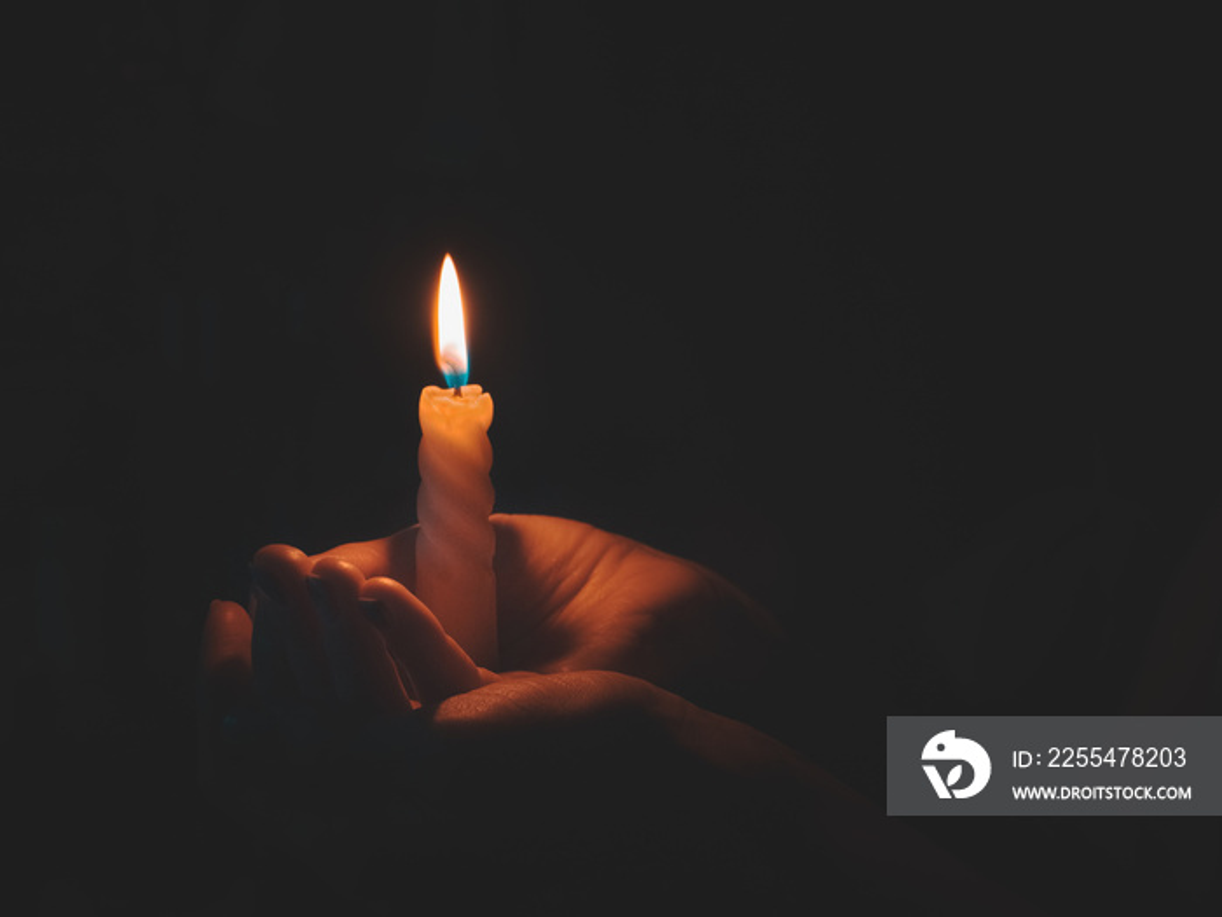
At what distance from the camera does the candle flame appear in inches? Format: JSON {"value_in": 13.6}
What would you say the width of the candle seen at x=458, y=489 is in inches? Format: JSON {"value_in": 0.8}
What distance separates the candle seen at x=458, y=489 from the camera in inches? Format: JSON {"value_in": 13.2}
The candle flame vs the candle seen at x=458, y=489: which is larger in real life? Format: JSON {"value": "candle"}
